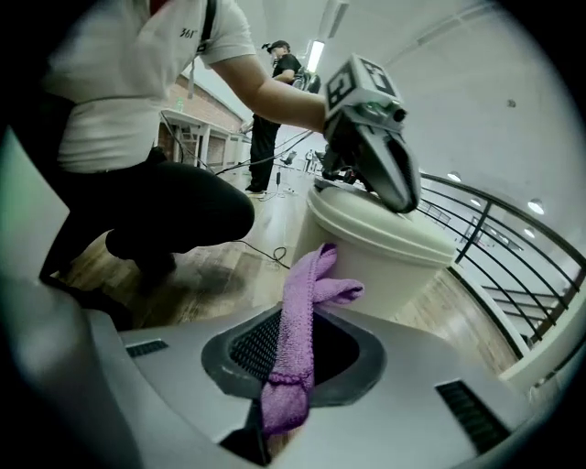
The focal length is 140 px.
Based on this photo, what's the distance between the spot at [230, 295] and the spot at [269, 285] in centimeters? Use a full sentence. The distance separating the spot at [230, 295] and the spot at [269, 285] is roughly 14.7 cm.
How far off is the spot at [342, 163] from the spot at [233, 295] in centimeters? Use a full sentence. The real-world distance between the spot at [233, 295] and the spot at [342, 163] is approximately 47.8 cm.
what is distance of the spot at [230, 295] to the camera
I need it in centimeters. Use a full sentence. The spot at [230, 295] lies at roughly 42.0 cm from the camera.
